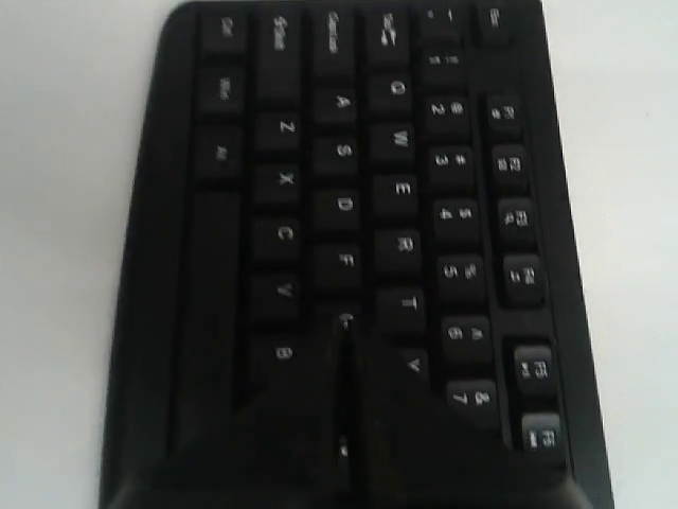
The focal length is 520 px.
[request] How far should the fingers shift up or down, in the wrist frame, to be in line with the keyboard at (341, 152)?
[reply] 3.9 centimeters up.
[request] I need the approach-axis distance from the fingertips to the keyboard at (341, 152).
[reply] Estimated 6.8 centimeters.
